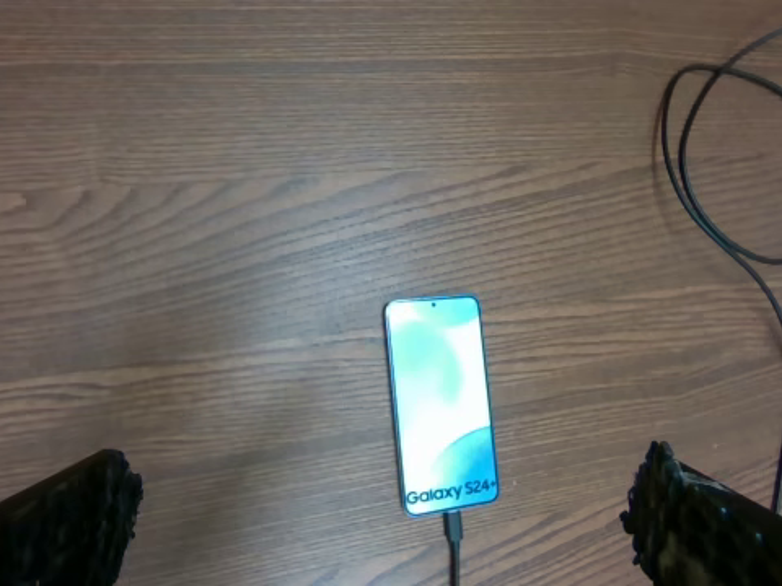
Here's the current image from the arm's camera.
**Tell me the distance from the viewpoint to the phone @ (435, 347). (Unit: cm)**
~39.9 centimetres

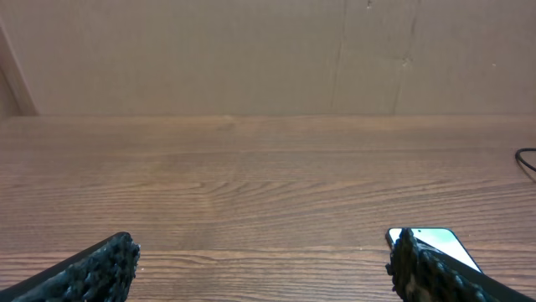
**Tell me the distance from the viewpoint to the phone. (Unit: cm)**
~30.0 centimetres

